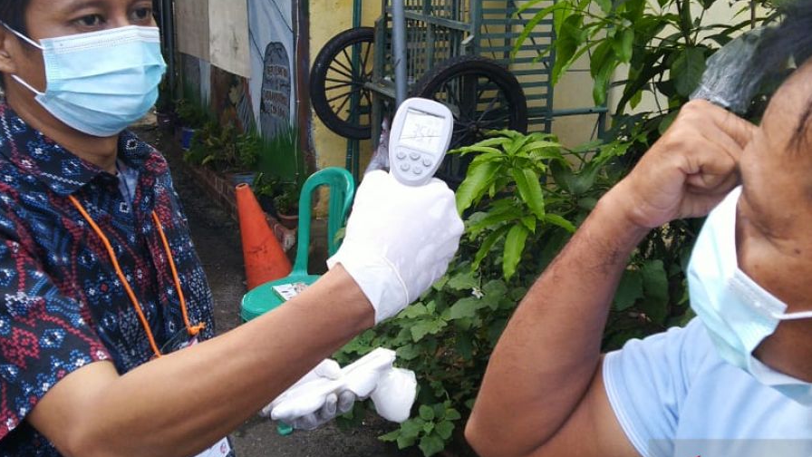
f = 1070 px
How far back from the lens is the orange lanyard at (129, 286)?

90.9 cm.

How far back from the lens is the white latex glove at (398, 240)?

83.5 cm.

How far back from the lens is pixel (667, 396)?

84.9 cm.

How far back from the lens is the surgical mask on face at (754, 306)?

71.6 cm.

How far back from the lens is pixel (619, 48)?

119.0 cm.

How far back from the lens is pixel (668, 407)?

84.7 cm.

